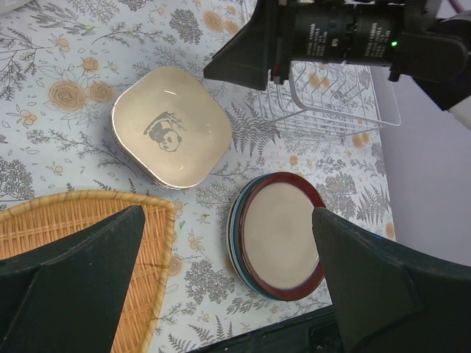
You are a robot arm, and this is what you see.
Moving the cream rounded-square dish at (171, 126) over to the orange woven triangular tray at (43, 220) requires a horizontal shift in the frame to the left.
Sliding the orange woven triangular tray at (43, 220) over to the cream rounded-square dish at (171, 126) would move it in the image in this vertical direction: up.
